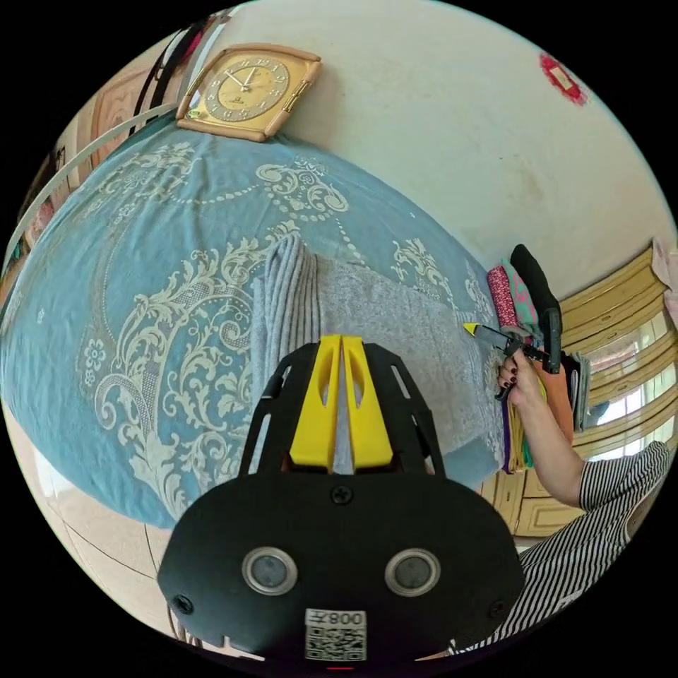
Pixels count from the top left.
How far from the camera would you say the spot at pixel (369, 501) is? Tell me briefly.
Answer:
That's 4.5 centimetres.
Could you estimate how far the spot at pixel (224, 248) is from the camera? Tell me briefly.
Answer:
The camera is 28.1 centimetres from the spot at pixel (224, 248).
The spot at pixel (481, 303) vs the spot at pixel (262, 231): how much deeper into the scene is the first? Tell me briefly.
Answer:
Around 43.4 centimetres, I think.
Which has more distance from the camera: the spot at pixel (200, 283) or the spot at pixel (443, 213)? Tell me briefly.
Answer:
The spot at pixel (443, 213) is the more distant one.
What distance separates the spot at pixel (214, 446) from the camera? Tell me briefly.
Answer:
19.6 centimetres, roughly.
